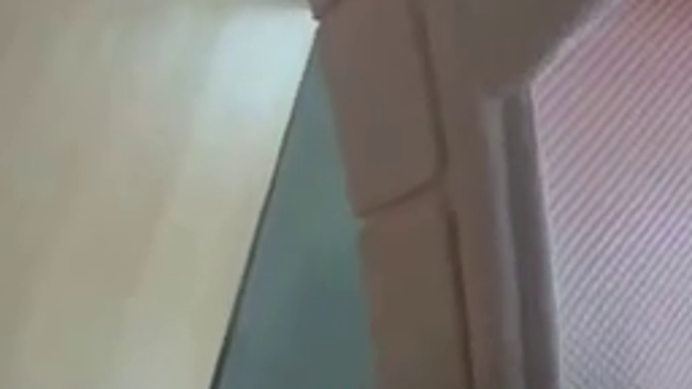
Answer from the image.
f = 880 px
Q1. What distance separates the spot at pixel (674, 4) from the camera (centimetres)?
A1. 12.7

Q2. What's the distance from my viewpoint to the spot at pixel (617, 63) (centimetres)?
A2. 12.1

Q3. Measure how far the spot at pixel (90, 255) and the spot at pixel (617, 63) are from each other. (in centimetres)
A3. 30.5

Q4. Which is nearer to the camera, would you say: the spot at pixel (163, 193) or the spot at pixel (523, 328)?
A4. spot at pixel (523, 328)

Q5. How do the spot at pixel (250, 101) and the spot at pixel (85, 174) compare, which is closer to the camera?
A5. spot at pixel (85, 174)

